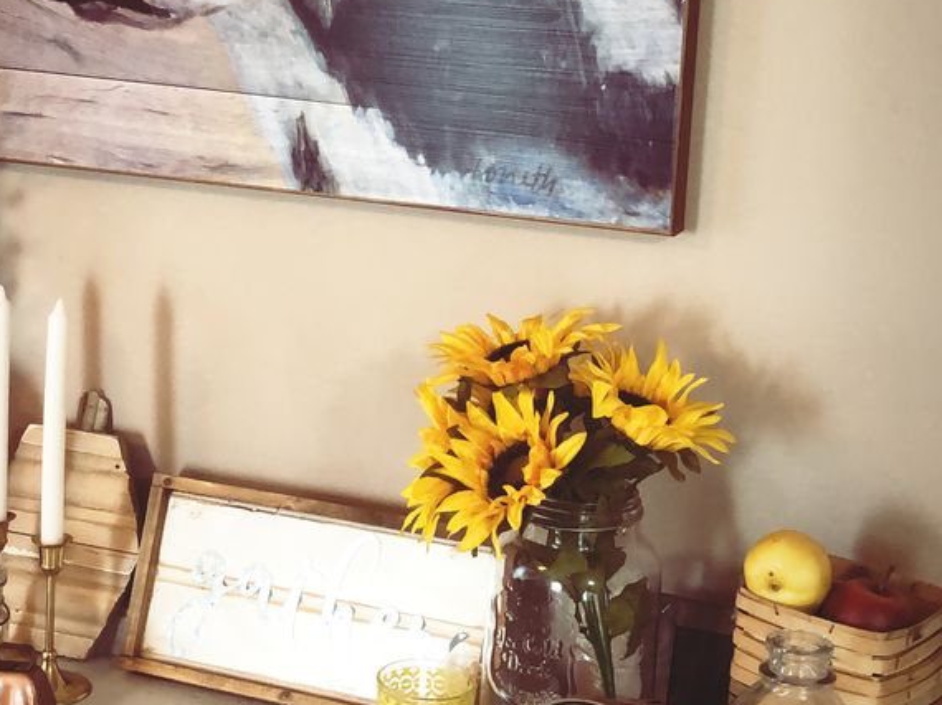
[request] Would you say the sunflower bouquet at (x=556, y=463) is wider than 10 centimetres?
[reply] yes
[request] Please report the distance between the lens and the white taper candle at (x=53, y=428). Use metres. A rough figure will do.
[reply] about 2.07 metres
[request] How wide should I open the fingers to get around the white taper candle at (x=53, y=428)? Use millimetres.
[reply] about 17 millimetres
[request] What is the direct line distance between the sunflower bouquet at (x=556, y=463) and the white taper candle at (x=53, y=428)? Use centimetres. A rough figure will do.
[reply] about 45 centimetres
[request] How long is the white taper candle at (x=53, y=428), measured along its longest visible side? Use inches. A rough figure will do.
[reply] about 8 inches
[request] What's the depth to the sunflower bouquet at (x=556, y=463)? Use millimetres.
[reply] about 1823 millimetres
